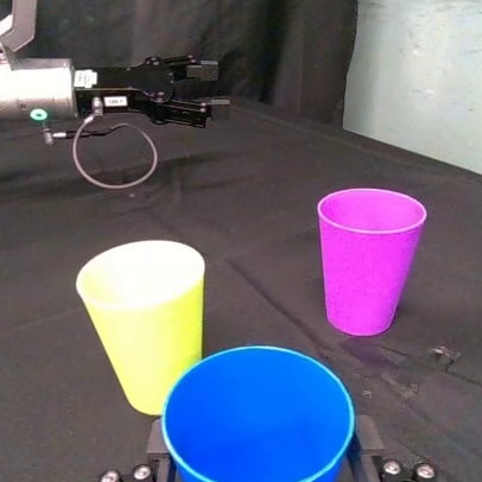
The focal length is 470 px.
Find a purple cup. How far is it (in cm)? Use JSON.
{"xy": [372, 260], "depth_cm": 26.6}
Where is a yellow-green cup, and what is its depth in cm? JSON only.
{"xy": [145, 316], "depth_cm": 21.1}
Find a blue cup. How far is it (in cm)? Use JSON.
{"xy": [257, 441], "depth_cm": 18.9}
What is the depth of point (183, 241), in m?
0.433
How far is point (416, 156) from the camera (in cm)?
58.7
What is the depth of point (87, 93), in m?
0.441
